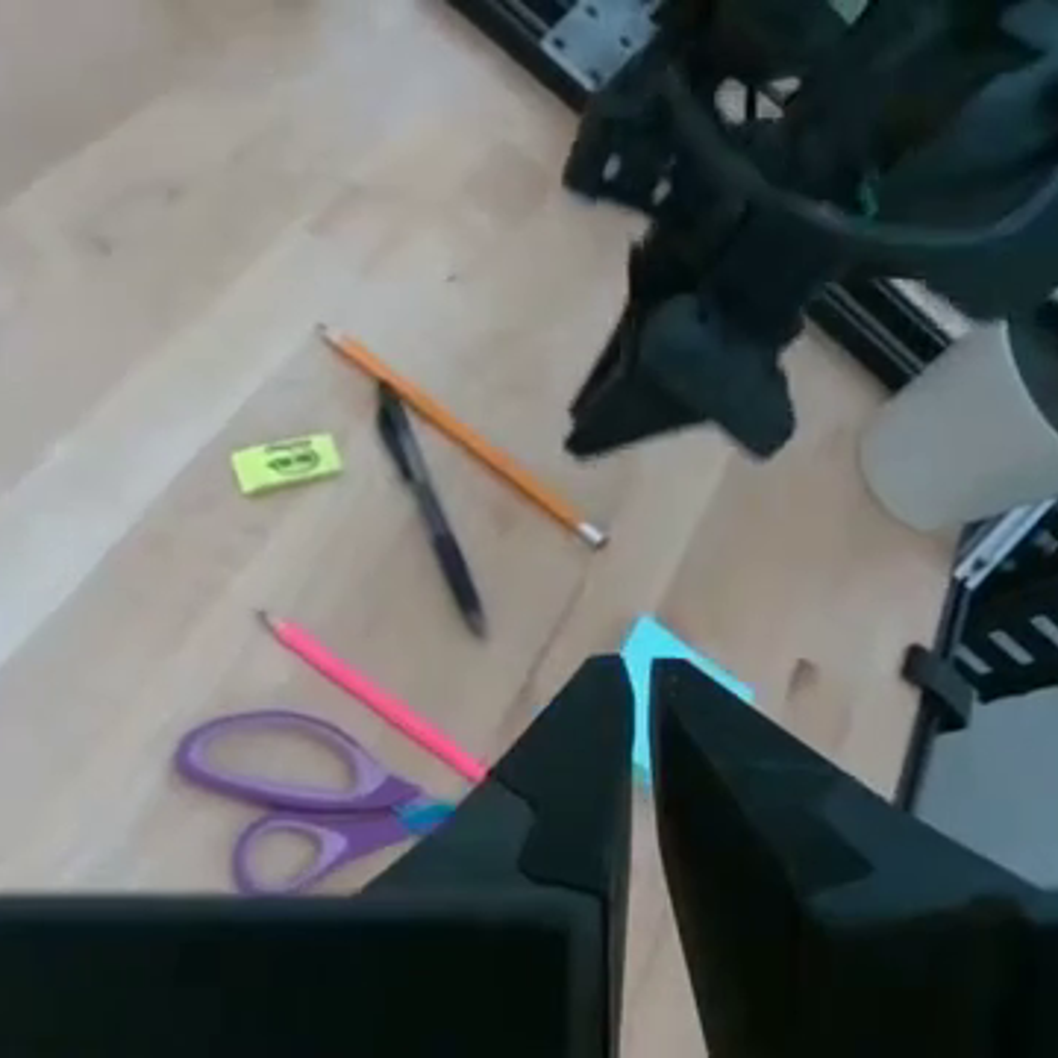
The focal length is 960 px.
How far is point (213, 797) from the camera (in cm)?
38.4
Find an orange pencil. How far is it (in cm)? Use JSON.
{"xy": [559, 509], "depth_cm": 51.5}
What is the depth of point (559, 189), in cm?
61.2
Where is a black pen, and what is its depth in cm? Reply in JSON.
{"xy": [395, 427], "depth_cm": 48.4}
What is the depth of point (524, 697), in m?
0.468
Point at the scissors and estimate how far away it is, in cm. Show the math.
Pixel: (357, 821)
Endpoints: (277, 712), (346, 862)
Size in pixels = √((346 − 277)² + (862 − 712)²) = 165 px
Physical size ≈ 6.9 cm
Distance = focal length × physical size / size in pixels = 960 × 6.9 / 165 = 40.1 cm
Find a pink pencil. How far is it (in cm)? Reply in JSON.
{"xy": [292, 636], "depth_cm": 42.2}
